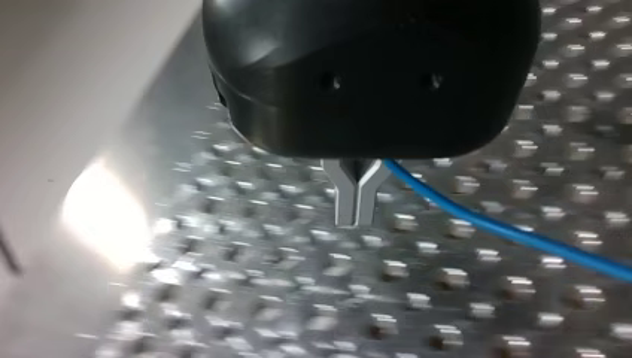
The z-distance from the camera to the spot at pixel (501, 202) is 17 cm.
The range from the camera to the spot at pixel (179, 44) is 27 cm.
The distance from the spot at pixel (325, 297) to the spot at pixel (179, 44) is 19 cm.
